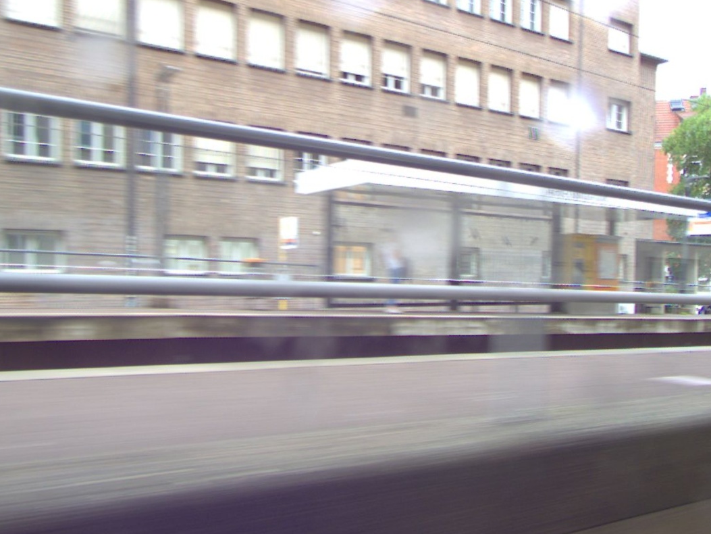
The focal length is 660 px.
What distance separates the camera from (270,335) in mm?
11558

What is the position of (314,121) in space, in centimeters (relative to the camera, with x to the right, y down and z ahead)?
(-13, -42, 203)

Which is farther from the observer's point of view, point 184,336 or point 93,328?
point 184,336

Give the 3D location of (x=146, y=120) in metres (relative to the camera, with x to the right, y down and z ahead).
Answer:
(-0.55, -0.37, 1.72)

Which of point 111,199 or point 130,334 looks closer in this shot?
point 130,334

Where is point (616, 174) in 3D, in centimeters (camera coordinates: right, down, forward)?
(1150, -391, 3108)

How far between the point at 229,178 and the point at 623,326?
11.4 metres

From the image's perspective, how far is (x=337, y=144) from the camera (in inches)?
80.8

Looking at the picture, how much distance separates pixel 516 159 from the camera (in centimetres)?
2720

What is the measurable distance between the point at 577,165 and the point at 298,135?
29.2 m

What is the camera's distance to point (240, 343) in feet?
36.7

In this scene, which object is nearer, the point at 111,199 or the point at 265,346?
the point at 265,346

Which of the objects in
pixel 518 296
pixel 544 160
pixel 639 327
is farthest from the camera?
pixel 544 160

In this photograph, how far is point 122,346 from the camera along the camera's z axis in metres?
10.0

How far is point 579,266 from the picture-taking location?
60.1ft

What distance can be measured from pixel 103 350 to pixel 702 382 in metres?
8.31

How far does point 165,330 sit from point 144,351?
88 cm

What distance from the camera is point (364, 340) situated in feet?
41.9

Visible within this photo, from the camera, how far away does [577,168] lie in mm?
29323

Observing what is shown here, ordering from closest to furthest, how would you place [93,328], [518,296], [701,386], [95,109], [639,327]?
[95,109], [518,296], [701,386], [93,328], [639,327]

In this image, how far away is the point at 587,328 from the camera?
15605 millimetres

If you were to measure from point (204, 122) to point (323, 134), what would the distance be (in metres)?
0.37

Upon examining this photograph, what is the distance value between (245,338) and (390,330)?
2.70 meters
